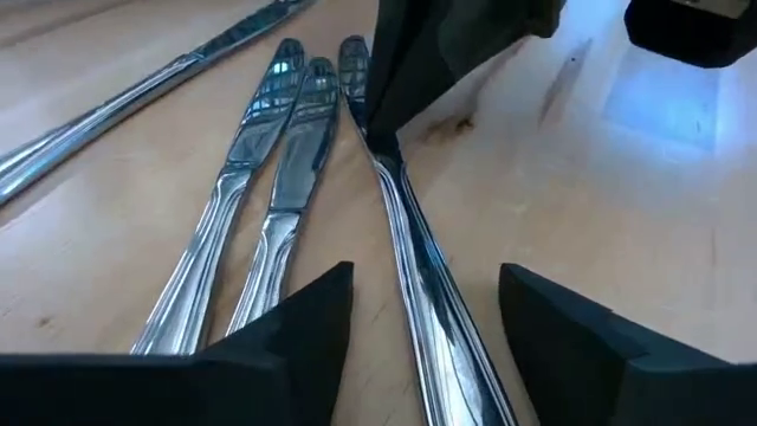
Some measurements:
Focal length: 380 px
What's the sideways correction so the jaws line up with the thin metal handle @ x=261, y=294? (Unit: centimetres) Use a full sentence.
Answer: Compared with the fingertips, the thin metal handle @ x=261, y=294 sits off to the side by 4.4 cm to the left.
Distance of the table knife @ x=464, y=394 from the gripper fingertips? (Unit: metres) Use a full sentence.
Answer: Measured at the fingertips, my distance to the table knife @ x=464, y=394 is 0.031 m.
